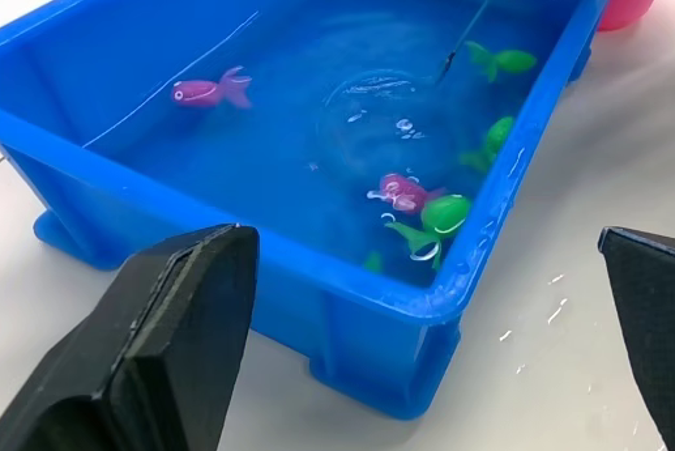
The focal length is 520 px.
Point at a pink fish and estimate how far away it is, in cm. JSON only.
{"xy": [199, 93], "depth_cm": 25.1}
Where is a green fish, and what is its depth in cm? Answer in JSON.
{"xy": [515, 60], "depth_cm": 29.3}
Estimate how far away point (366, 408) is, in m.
0.19
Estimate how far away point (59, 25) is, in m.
0.19
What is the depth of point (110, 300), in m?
0.06
